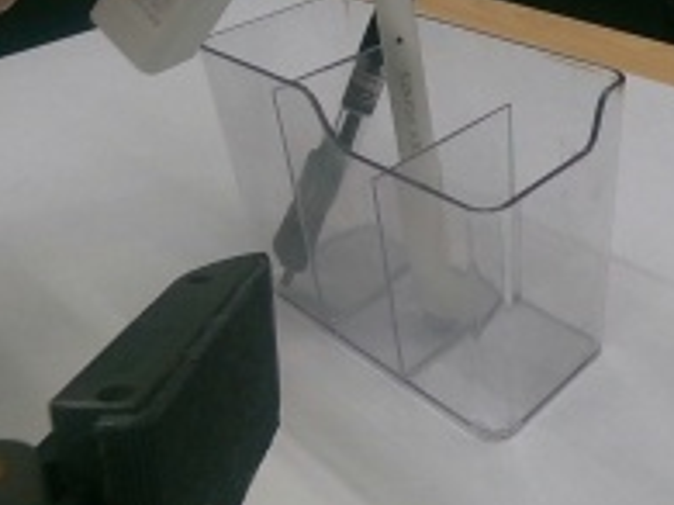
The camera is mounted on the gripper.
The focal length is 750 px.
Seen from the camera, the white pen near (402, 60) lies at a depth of 0.24 m.
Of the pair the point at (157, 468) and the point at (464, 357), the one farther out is the point at (464, 357).
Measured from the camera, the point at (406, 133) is 0.25 m away.
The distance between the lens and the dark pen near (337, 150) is 0.21 m.
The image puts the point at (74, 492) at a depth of 0.07 m.
